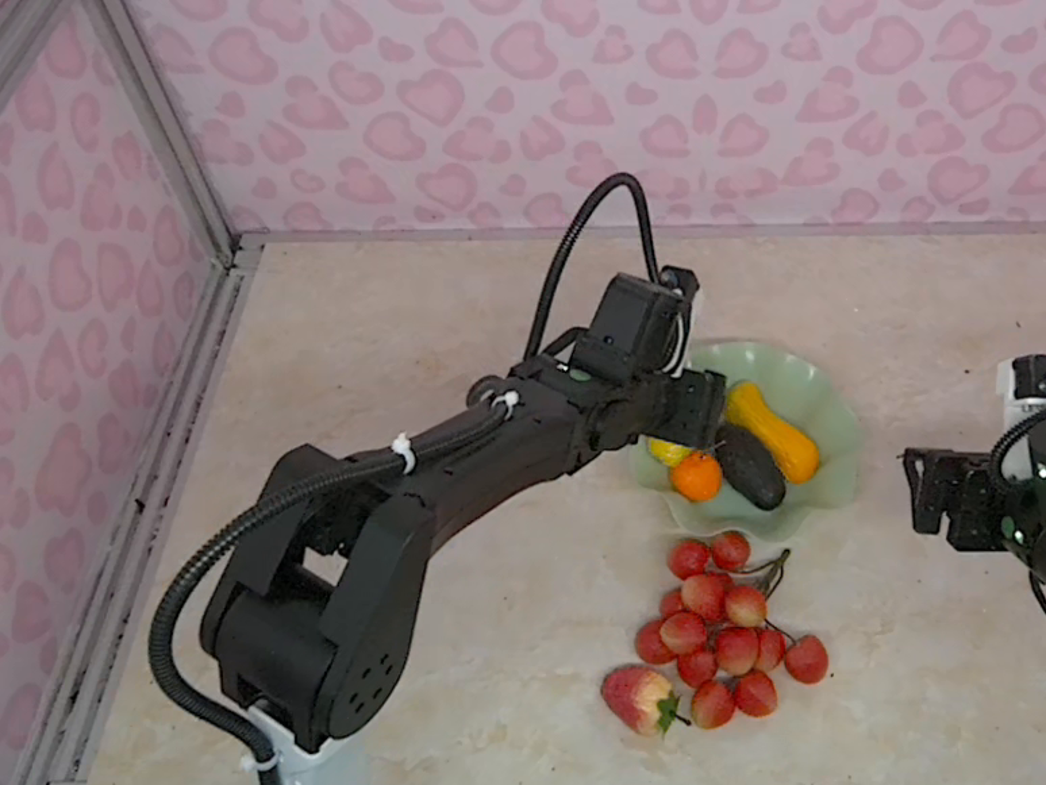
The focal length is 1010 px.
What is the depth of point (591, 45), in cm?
107.5
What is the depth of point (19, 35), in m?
0.842
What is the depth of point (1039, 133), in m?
1.168
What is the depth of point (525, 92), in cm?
111.7
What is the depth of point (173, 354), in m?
1.178
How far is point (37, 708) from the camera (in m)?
0.916
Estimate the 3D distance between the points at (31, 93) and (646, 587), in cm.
72.7
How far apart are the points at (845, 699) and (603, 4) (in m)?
0.708
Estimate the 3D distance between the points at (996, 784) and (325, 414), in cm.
74.2
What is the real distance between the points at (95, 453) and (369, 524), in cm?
66.1
